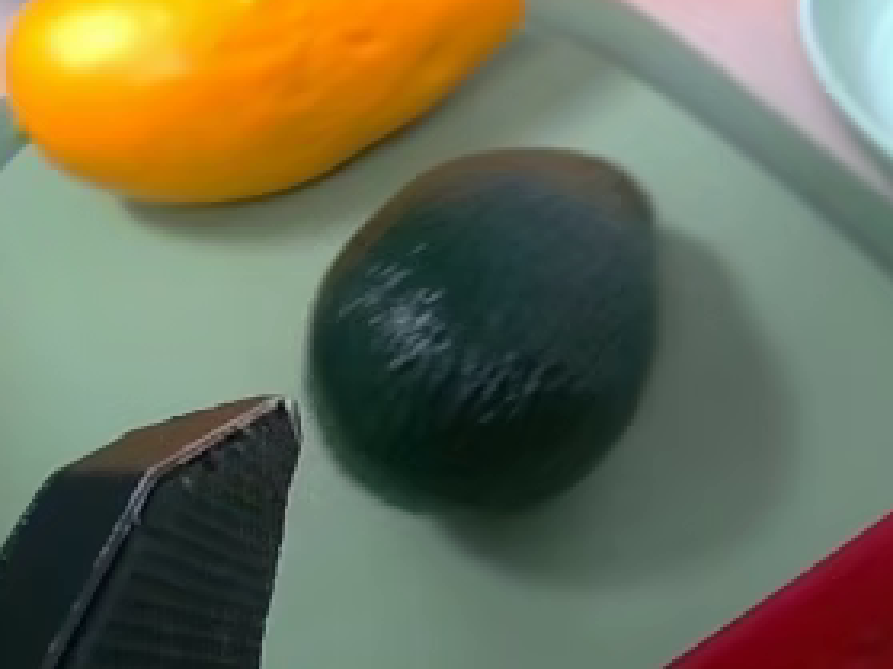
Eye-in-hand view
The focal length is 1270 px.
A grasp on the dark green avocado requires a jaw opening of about 55 mm.
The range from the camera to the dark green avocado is 191 mm.
